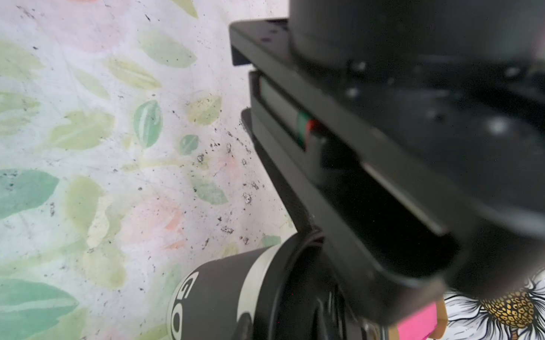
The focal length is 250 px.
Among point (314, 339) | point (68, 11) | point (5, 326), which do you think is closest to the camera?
point (314, 339)

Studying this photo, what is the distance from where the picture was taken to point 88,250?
0.149 m

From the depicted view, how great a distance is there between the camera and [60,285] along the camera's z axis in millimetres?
138

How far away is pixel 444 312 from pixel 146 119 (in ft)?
1.679

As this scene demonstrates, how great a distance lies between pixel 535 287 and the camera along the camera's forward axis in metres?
0.412

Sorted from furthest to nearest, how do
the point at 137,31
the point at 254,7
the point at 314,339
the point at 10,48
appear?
the point at 254,7
the point at 137,31
the point at 10,48
the point at 314,339

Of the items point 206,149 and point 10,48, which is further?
point 206,149

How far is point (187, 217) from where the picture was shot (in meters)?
0.194

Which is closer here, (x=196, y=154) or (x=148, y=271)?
(x=148, y=271)

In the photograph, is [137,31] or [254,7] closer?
[137,31]

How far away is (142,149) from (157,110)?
0.033m

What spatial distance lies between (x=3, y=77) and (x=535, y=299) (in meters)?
0.712

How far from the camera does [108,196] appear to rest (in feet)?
0.536

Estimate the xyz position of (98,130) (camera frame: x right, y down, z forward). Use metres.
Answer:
(-0.111, -0.023, 0.169)

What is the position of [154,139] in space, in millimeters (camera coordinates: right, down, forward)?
(-87, -21, 192)

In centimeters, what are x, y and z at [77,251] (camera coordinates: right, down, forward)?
(-11.0, 4.3, 14.6)

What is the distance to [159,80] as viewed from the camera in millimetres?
205

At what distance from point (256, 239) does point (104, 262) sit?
0.388ft

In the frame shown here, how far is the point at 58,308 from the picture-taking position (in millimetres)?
135

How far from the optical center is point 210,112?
23.2 centimetres

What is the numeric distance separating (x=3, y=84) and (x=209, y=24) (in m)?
0.165

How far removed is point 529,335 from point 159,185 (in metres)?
0.636

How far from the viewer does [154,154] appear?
18.9cm
